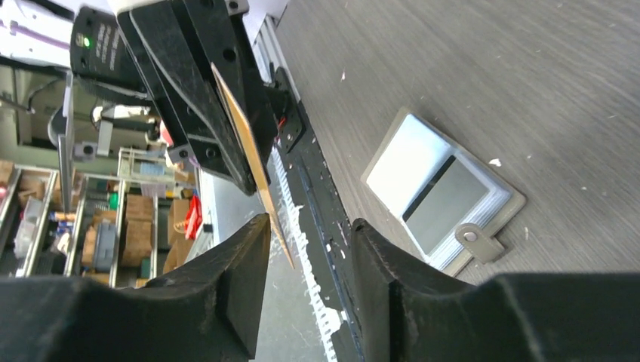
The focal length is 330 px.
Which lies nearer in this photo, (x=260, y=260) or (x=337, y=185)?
(x=260, y=260)

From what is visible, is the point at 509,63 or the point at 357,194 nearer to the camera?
the point at 509,63

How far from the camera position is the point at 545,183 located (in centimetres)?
24.9

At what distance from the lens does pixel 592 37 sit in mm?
236

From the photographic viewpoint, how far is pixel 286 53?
67.8 centimetres

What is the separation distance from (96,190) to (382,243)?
14.781 ft

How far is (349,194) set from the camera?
1.459 ft

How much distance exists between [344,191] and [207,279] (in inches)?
15.02

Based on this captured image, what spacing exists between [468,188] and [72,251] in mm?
4076

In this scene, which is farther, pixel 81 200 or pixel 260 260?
pixel 81 200

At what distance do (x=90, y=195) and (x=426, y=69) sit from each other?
4.335 metres

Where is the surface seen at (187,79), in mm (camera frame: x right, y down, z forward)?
(-70, -58, 177)

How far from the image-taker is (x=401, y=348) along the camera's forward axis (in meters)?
0.070

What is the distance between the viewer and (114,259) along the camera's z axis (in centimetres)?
337.2

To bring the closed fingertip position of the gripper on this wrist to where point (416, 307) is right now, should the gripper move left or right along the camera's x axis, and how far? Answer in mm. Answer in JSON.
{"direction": "right", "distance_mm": 21}

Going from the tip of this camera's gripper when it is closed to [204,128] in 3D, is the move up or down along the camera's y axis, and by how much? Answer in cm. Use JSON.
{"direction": "up", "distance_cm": 5.4}

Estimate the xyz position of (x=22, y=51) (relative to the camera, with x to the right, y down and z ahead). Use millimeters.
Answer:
(-313, -142, 344)

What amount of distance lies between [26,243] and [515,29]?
14.107ft

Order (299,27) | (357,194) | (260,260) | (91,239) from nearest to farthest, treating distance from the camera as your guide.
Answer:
(260,260) → (357,194) → (299,27) → (91,239)

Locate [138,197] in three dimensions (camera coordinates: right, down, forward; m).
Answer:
(-2.116, 0.154, 3.866)

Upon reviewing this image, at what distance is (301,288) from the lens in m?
0.505

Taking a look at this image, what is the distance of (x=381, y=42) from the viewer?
1.412 feet

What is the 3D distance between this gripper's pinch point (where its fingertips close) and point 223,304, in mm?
74

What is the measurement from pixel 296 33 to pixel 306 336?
0.555 meters

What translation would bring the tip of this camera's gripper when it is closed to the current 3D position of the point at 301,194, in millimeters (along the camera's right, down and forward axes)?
(-21, -3, 393)

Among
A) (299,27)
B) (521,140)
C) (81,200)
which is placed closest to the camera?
(521,140)

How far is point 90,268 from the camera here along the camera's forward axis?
327.7 centimetres
